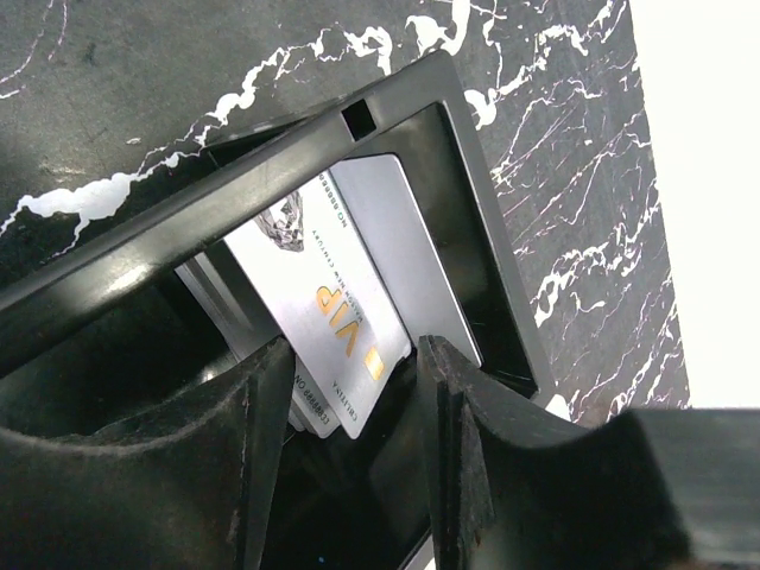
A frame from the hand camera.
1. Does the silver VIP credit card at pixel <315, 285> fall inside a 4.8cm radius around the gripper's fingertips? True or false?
true
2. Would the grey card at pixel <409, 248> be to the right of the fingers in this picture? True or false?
true
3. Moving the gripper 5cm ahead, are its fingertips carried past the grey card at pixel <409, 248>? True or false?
true
